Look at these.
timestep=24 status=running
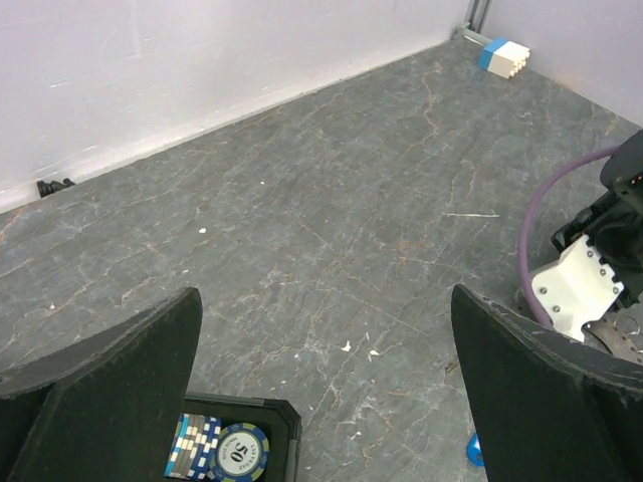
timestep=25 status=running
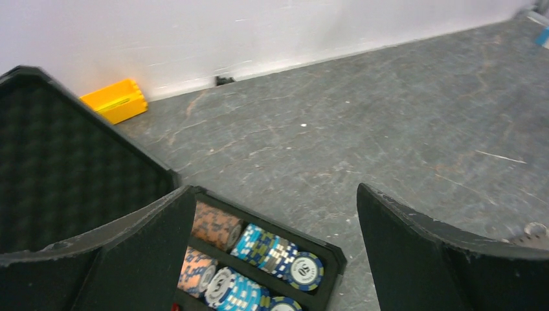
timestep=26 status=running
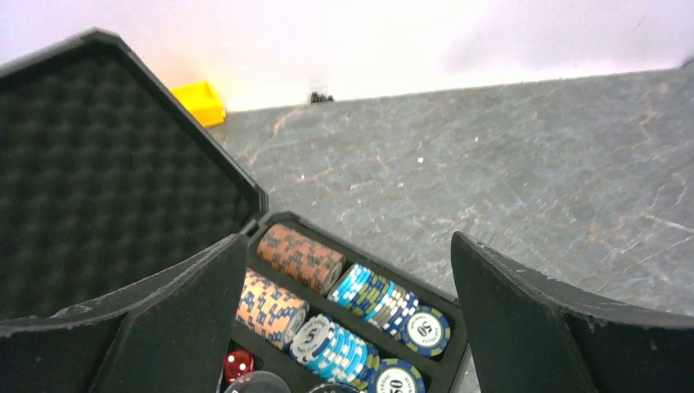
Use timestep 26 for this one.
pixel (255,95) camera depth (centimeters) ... 54.6
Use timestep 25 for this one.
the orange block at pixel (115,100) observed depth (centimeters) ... 50.1
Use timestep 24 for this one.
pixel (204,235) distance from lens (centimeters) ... 47.1
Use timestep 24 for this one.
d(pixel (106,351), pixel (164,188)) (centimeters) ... 45.2
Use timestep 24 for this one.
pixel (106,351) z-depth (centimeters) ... 9.2
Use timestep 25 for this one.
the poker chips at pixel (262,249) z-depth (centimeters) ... 28.7
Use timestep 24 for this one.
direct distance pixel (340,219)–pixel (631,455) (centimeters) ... 43.9
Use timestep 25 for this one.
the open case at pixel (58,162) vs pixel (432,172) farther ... pixel (432,172)
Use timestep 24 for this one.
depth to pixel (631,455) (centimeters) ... 6.0
